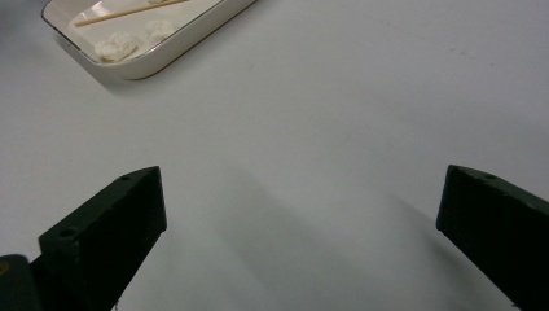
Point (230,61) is 0.000 metres above the table.
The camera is 0.109 metres above the table.
